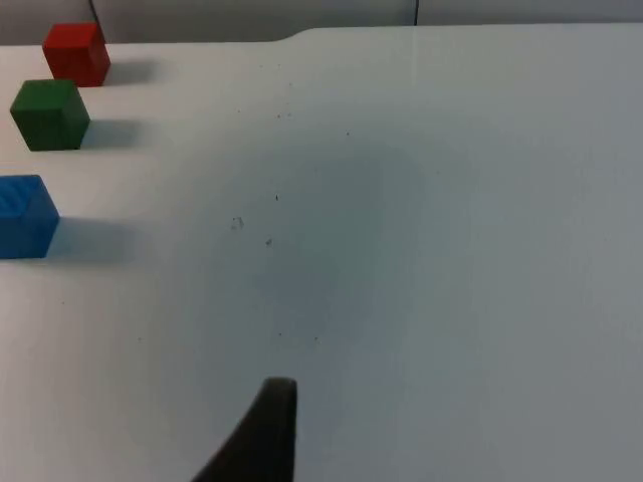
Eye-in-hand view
Looking at this photo, what's the depth of the spot at x=316, y=274?
1: 50.0 cm
2: 31.8 cm
1
Which is at less depth: the spot at x=578, y=435 or the blue cube at x=25, y=215?
1: the spot at x=578, y=435
2: the blue cube at x=25, y=215
1
Where along the depth axis is the spot at x=153, y=264, counting from the camera?
1: 200.1 cm
2: 127.0 cm
3: 51.2 cm
4: 80.7 cm
3
Checking: how far is the spot at x=137, y=46 from my camera right now?
1: 157.1 cm
2: 74.0 cm
2
